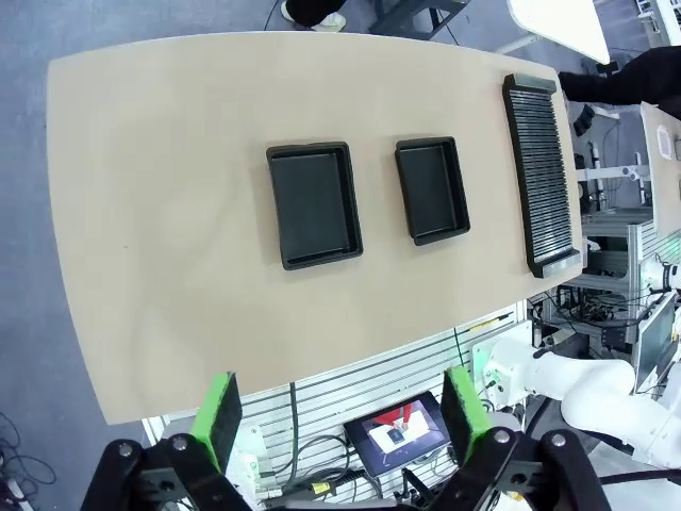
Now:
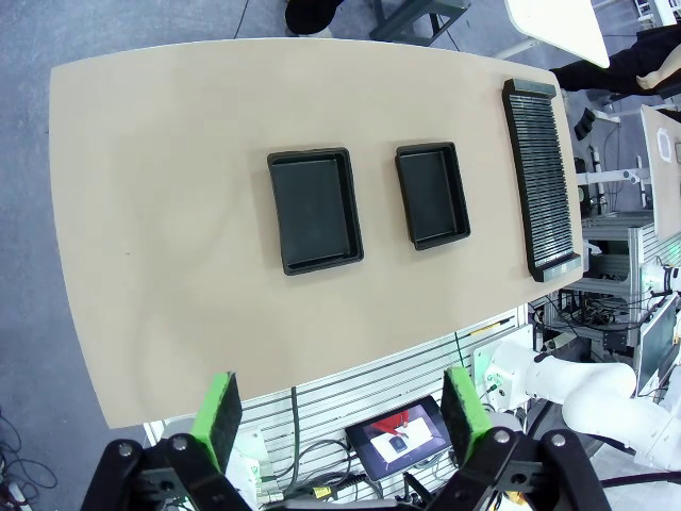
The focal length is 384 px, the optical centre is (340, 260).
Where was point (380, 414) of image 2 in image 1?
[378, 410]
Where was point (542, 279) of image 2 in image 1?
[541, 275]
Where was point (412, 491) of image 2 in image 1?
[411, 487]
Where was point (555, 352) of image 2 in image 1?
[554, 348]
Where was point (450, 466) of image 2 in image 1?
[449, 462]
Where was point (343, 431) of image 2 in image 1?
[341, 427]
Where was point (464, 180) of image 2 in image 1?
[464, 175]
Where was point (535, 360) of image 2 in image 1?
[534, 356]
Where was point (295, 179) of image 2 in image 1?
[294, 173]
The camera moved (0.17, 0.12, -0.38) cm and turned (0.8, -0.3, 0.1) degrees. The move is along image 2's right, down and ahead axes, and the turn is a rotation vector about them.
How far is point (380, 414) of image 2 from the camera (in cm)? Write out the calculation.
Same point in image 1: (378, 410)
Lens distortion: too large to triangulate
Depth by eye ≈ 87.2 cm
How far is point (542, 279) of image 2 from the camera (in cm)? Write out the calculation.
Same point in image 1: (541, 275)
Lens distortion: too large to triangulate
Depth by eye ≈ 83.2 cm
